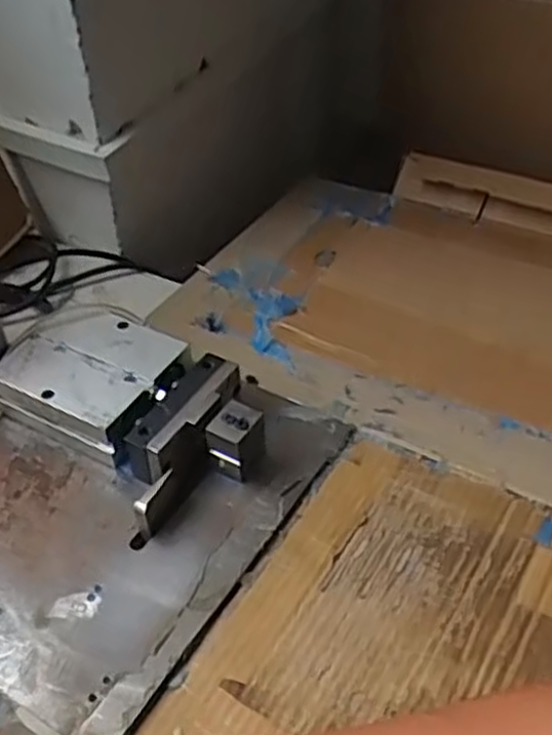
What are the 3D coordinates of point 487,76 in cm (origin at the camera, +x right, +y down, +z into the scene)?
(20.4, -28.0, 81.5)

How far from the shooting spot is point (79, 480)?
1.664 ft

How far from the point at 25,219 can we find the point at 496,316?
0.426 meters

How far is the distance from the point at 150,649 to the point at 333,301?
343 mm

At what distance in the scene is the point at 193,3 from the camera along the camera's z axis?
1011 millimetres

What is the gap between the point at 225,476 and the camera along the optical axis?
0.506 metres

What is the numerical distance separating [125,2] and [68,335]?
0.681 meters

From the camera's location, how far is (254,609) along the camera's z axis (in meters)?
0.438

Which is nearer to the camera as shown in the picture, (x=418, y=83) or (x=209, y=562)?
(x=209, y=562)

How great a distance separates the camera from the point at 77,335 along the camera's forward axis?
1.838ft

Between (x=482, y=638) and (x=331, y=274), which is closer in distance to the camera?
(x=482, y=638)

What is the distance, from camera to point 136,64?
44.74 inches

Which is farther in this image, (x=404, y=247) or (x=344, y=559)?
(x=404, y=247)

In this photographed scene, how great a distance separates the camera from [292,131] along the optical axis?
1.088m

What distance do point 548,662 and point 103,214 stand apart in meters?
0.504

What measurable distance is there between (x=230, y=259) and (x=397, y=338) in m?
0.175

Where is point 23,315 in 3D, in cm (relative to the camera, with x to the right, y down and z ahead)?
(-21.9, -4.5, 66.4)

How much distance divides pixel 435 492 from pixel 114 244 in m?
0.379

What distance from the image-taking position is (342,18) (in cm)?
86.7

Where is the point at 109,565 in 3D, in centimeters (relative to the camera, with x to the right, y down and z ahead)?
(-10.2, 12.1, 45.7)

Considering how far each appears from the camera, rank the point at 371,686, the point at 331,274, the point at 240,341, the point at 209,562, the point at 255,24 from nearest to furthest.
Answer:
the point at 371,686, the point at 209,562, the point at 240,341, the point at 331,274, the point at 255,24

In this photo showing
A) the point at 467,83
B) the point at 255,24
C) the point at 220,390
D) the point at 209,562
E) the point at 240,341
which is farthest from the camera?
the point at 255,24

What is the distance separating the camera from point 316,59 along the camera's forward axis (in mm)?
951
